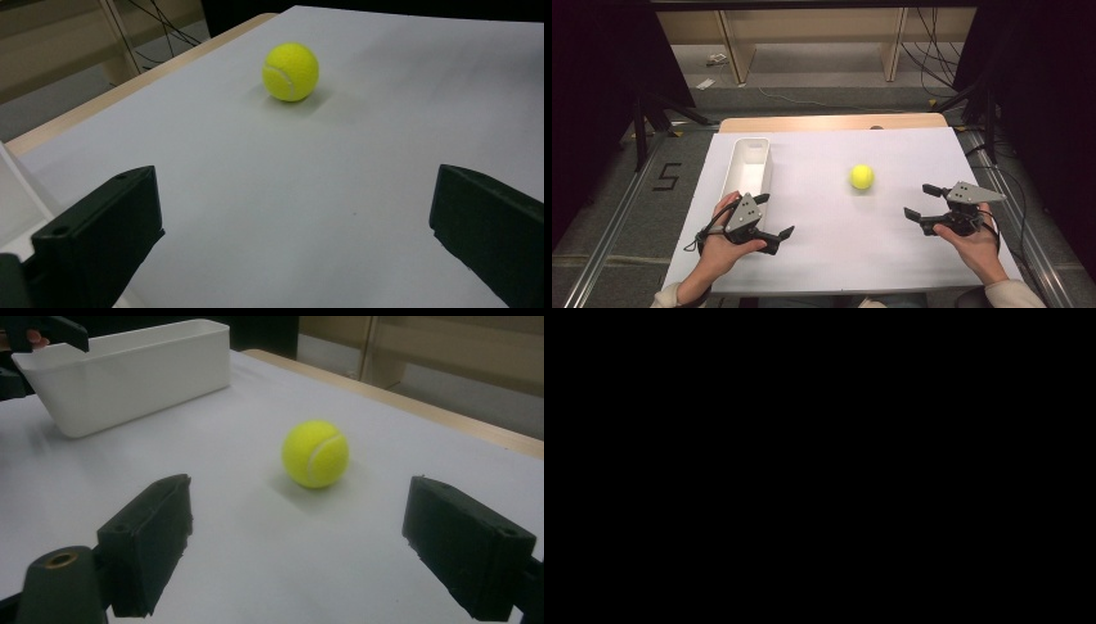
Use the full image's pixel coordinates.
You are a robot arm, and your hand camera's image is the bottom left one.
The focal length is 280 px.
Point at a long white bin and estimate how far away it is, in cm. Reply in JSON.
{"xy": [127, 374], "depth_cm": 36.4}
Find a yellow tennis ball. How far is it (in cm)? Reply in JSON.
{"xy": [314, 453], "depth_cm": 25.5}
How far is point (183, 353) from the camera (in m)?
0.41
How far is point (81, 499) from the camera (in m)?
0.28
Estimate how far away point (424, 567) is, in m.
0.23
